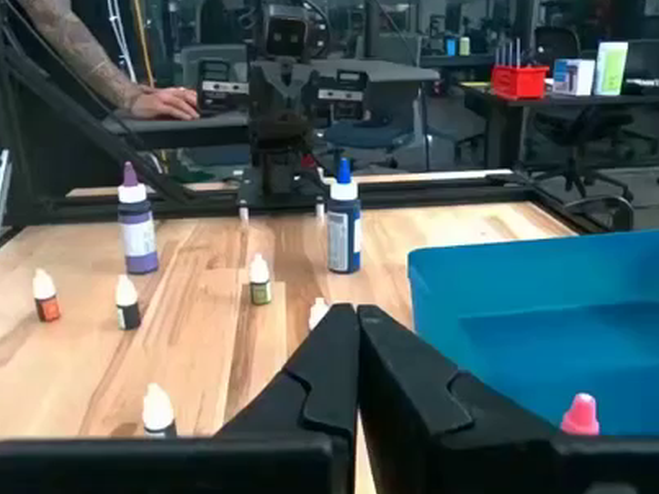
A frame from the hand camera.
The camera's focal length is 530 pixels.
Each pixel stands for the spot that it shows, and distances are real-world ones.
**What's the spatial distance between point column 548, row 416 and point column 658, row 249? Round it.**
about 10 inches

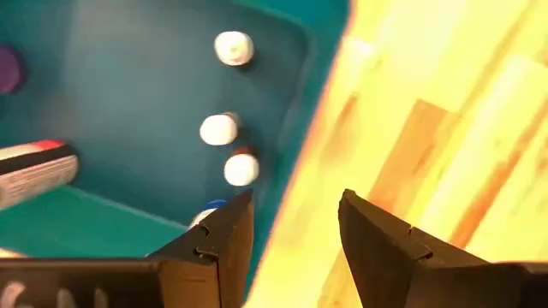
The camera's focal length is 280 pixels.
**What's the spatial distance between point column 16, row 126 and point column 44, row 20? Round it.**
about 3 inches

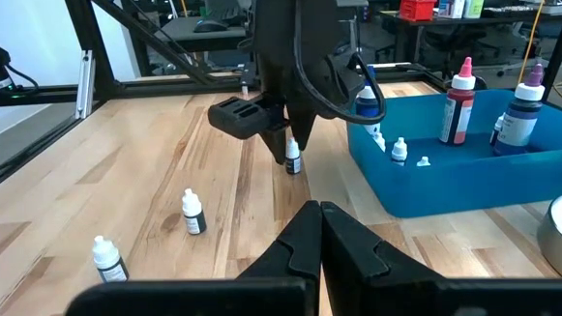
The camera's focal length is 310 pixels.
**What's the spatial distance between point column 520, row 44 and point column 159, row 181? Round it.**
about 176 inches

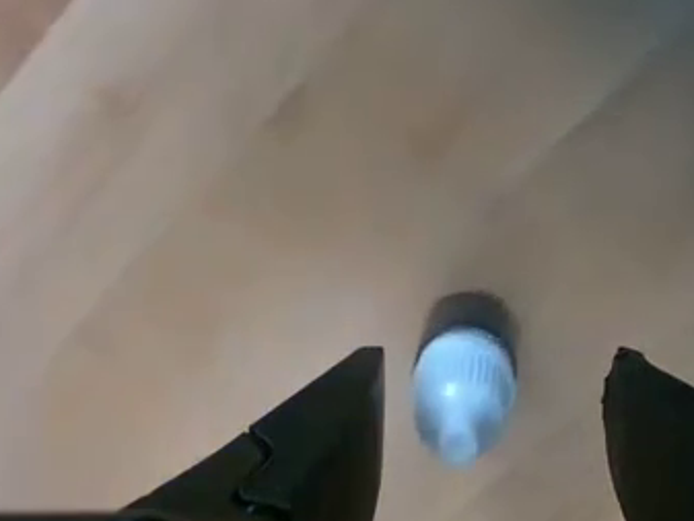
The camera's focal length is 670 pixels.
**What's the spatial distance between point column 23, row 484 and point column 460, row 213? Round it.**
about 5 inches

